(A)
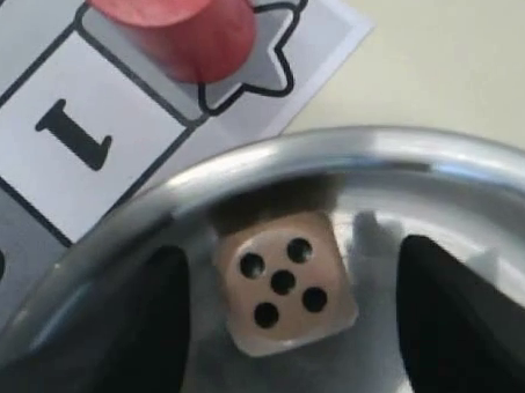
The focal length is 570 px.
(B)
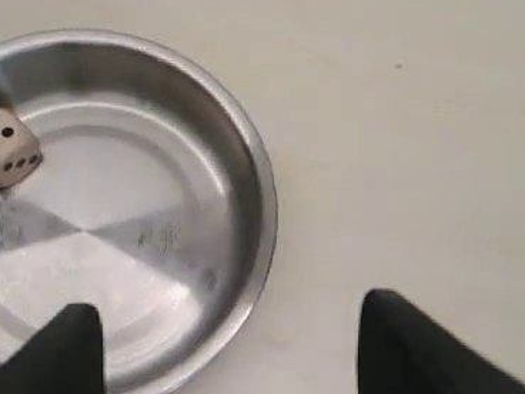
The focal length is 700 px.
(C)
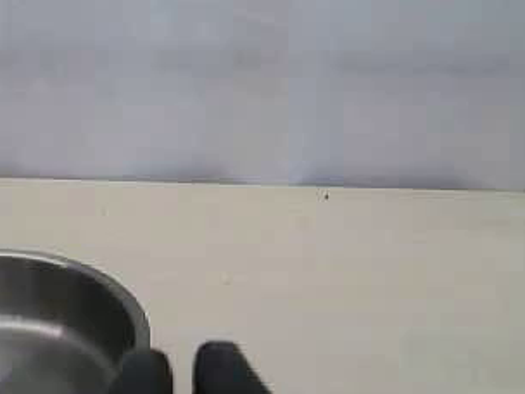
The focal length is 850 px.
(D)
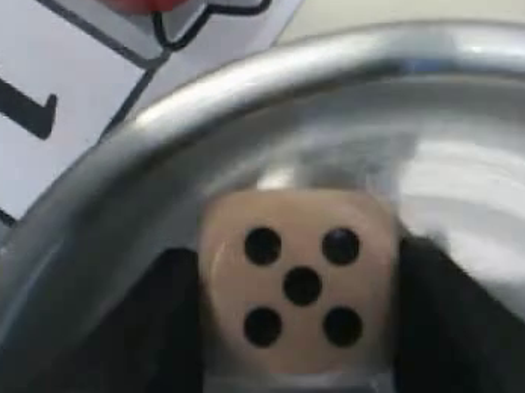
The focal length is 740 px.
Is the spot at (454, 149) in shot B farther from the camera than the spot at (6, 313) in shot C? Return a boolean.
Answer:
false
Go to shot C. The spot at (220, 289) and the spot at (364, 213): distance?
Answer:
174 millimetres
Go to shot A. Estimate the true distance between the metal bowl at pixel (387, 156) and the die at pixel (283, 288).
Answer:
39 millimetres
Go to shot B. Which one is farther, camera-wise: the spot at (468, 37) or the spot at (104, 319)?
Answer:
the spot at (468, 37)
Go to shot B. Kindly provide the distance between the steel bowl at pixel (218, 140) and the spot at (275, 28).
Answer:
91 millimetres
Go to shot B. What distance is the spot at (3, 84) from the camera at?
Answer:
334 millimetres
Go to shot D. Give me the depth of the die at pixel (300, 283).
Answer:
118 millimetres
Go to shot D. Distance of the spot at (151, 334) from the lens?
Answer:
89 millimetres
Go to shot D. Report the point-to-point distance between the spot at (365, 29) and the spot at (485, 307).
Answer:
51 millimetres
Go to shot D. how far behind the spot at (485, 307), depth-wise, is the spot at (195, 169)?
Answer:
51 millimetres
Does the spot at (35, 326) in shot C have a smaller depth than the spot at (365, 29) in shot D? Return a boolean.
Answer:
false
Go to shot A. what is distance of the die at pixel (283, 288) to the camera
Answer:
134 millimetres
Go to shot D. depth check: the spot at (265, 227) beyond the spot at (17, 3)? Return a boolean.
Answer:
false
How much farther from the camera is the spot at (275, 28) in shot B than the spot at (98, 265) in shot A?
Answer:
276 millimetres
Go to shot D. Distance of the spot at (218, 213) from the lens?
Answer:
117 millimetres
